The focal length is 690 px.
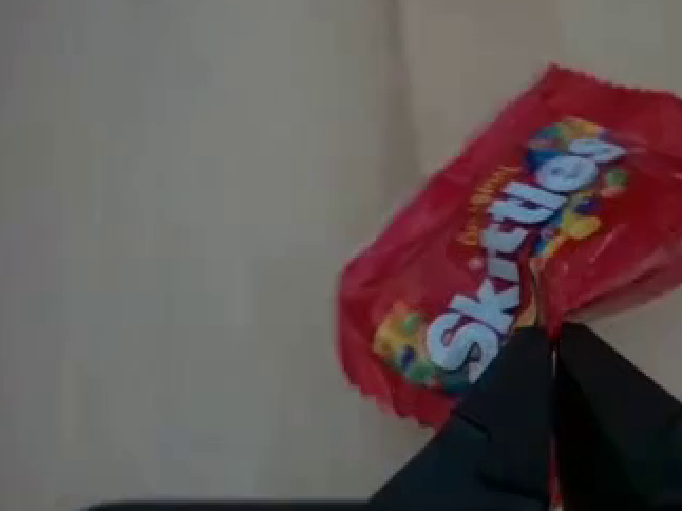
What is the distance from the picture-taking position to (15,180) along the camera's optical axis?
0.626ft

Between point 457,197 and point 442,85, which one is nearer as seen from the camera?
point 457,197

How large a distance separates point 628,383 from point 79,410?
13.1 cm

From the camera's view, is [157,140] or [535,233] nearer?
[535,233]

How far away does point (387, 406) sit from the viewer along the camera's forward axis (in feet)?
0.405

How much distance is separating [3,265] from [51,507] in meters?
0.059

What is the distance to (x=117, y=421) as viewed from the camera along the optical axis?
6.56 inches

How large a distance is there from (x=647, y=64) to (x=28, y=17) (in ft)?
0.564

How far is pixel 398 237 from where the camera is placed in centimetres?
13.5

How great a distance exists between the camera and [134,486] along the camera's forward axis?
0.530 feet

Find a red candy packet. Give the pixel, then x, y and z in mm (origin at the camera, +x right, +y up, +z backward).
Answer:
(556,243), at (36, 2, -112)

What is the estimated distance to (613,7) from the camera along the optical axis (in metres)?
0.181

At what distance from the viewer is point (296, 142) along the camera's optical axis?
0.182 m

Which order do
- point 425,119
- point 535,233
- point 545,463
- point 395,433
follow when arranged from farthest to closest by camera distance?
point 425,119 > point 395,433 > point 535,233 > point 545,463

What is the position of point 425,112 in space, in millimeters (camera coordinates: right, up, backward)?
(23, 38, -179)

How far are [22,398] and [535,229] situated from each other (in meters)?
0.124

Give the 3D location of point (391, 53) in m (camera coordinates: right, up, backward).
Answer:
(0.014, 0.055, -0.187)

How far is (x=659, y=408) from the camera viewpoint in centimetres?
7.0
